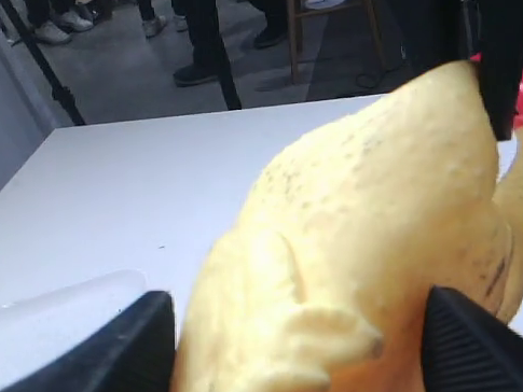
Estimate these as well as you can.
How far do the fingertips need to slide left or right to match up with the chicken at <299, 390>?
Answer: Left 0.1 cm
i need the depth for the chicken at <299, 390>
Answer: 10.0 cm
